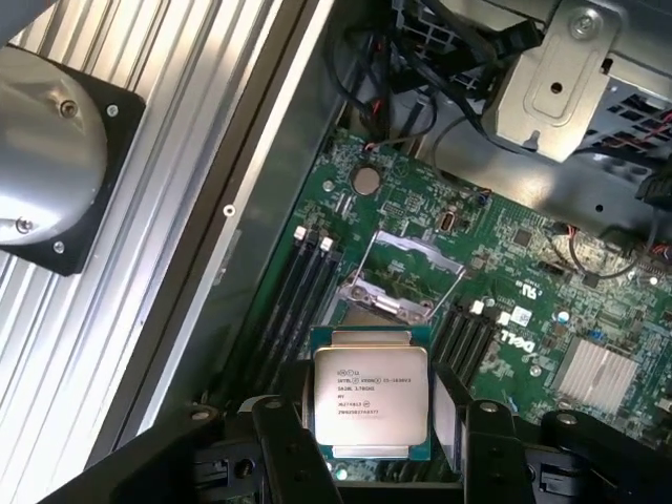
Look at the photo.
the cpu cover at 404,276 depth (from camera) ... 31cm
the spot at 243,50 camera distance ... 33cm
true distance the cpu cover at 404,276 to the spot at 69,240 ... 27cm
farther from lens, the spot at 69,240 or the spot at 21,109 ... the spot at 69,240
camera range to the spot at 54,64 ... 33cm
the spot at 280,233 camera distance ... 31cm
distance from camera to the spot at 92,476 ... 8cm
